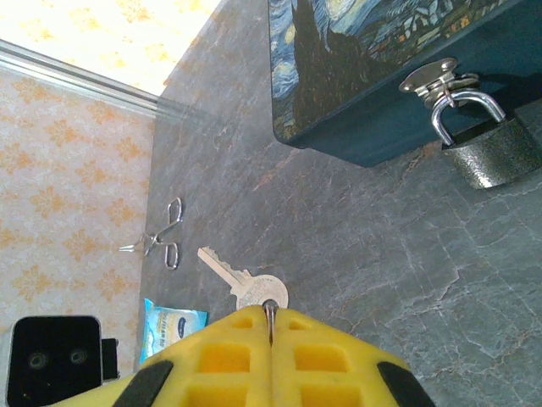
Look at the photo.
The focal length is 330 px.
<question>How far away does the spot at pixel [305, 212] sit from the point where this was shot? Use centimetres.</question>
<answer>around 26.9 cm</answer>
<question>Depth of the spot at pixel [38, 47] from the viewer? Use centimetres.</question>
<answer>around 61.7 cm</answer>
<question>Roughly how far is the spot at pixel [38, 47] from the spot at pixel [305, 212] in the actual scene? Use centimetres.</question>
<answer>around 65.5 cm</answer>
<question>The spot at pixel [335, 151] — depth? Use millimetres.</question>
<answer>around 198 mm</answer>
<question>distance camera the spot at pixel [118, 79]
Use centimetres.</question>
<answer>around 70.2 cm</answer>
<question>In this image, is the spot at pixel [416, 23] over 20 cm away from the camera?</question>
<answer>no</answer>
